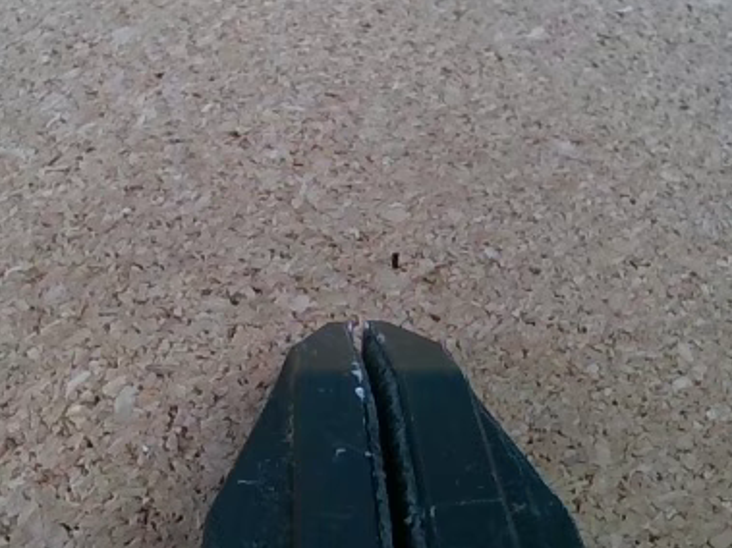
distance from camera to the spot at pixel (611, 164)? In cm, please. Approx. 14.6 centimeters
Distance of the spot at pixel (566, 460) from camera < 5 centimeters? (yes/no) No
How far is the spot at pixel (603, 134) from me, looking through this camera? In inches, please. Approx. 6.0 inches
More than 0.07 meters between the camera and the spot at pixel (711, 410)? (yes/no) Yes
